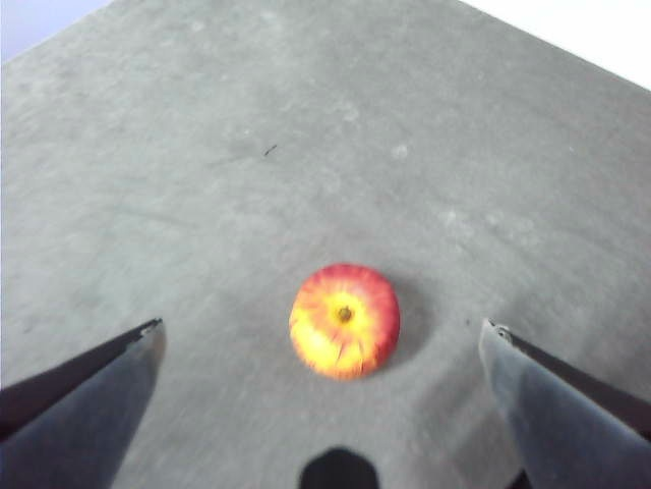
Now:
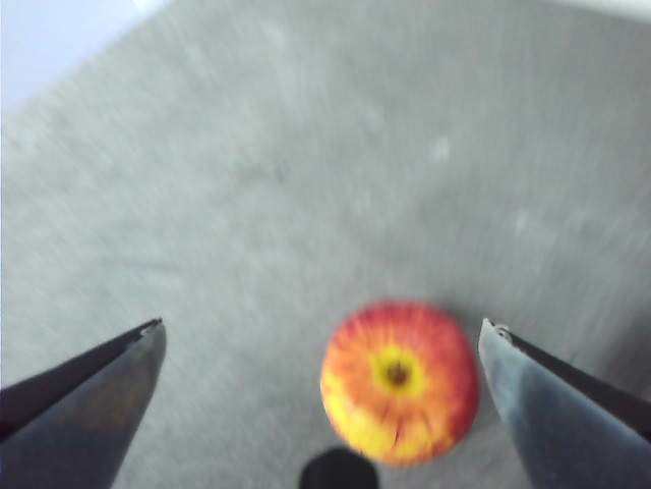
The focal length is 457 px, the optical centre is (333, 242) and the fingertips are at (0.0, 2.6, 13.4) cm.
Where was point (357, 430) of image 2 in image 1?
[312, 349]
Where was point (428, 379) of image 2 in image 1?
[366, 318]
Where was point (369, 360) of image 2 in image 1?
[327, 302]
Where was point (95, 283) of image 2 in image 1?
[100, 225]
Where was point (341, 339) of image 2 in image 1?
[308, 286]
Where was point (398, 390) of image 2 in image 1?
[344, 324]
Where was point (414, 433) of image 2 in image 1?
[351, 354]
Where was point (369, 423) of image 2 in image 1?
[322, 344]
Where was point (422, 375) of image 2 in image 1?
[362, 315]
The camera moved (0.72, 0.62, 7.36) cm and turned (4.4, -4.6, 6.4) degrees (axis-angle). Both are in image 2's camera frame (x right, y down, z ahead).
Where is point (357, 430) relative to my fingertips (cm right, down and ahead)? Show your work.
Match in image 1: (312, 349)
Lens distortion: small
Corrected for the turn = (312, 349) rotated by (-4.4, 4.6, -6.4) degrees = (363, 386)
Disparity in y = 386 - 430 = -44 px
Pixels from centre = 386 - 242 = 144 px
Depth = (focal length · move down - pixels from centre · move ahead) / disparity = (457 · 0.62 - 144 · 7.36) / (-44) = (283.34 - 1059.84) / (-44) = -776.5 / (-44) = 17.6 cm
Right of the camera = (x - centre x) · depth / focal length = (357 - 333) · 17.6 / 457 = 0.9 cm
Down from the camera = (y - centre y) · depth / focal length = (430 - 242) · 17.6 / 457 = 7.2 cm
From the fingertips = (right, down, depth) - fingertips = (0.9, 7.2, 17.6) - (0.0, 2.6, 13.4) = (0.9, 4.6, 4.2) cm
Would the fingertips close on that exact spot? no
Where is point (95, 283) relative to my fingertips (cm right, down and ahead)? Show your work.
Match in image 1: (100, 225)
Lens distortion: small
Corrected for the turn = (100, 225) rotated by (-4.4, 4.6, -6.4) degrees = (145, 283)
Disparity in x = 145 - 95 = 50 px
Pixels from centre = 145 - 333 = -188 px
Depth = (focal length · move right - pixels from centre · move ahead) / disparity = (457 · 0.72 - (-188) · 7.36) / 50 = (329.04 - (-1383.68)) / 50 = 1712.72 / 50 = 34.3 cm
Right of the camera = (x - centre x) · depth / focal length = (95 - 333) · 34.3 / 457 = -17.9 cm
Down from the camera = (y - centre y) · depth / focal length = (283 - 242) · 34.3 / 457 = 3.1 cm
From the fingertips = (right, down, depth) - fingertips = (-17.9, 3.1, 34.3) - (0.0, 2.6, 13.4) = (-17.9, 0.5, 20.9) cm
Would the fingertips close on that exact spot? no
